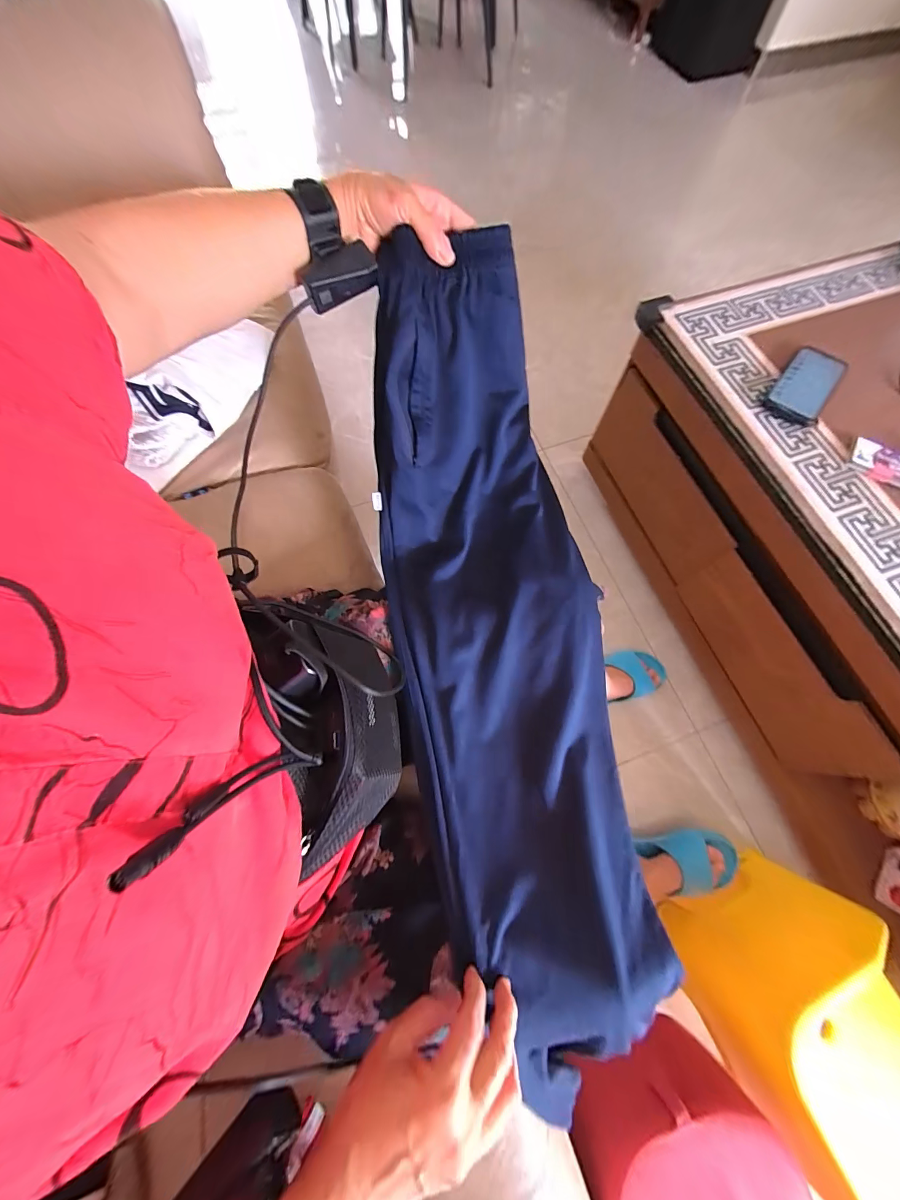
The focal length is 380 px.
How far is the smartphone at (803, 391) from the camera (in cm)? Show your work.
Edges: (823, 352), (782, 419)
Actual span parallel to the image plane ≈ 12.1 cm
Apparent span = √((823 − 782)² + (419 − 352)²) = 79 px
Depth = focal length × actual span ÷ apparent span = 380 × 12.1 ÷ 79 = 58.2 cm
